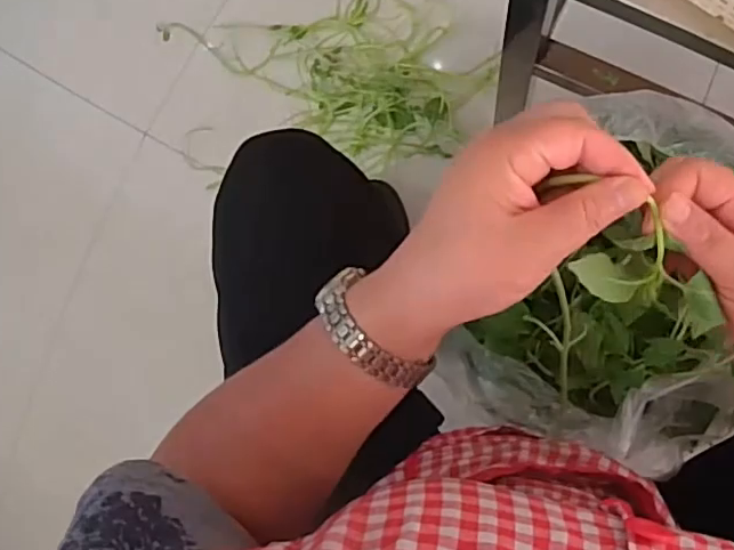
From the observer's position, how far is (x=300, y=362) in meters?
0.35

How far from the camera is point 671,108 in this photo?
510mm

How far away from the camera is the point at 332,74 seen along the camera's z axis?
40.96 inches

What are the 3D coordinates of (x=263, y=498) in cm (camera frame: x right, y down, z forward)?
(-5.8, 11.2, 34.4)

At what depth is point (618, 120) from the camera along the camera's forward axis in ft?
1.50

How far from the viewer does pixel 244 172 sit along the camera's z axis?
1.788ft

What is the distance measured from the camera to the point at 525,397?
548mm

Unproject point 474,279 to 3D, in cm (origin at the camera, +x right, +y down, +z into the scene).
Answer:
(4.6, 0.2, 30.3)

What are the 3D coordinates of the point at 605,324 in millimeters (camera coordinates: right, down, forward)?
(196, 43, 559)

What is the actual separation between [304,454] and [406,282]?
105mm

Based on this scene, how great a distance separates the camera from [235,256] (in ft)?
1.78

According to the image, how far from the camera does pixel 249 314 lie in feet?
1.81

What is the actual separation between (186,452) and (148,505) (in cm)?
7.6

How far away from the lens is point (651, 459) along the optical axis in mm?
579
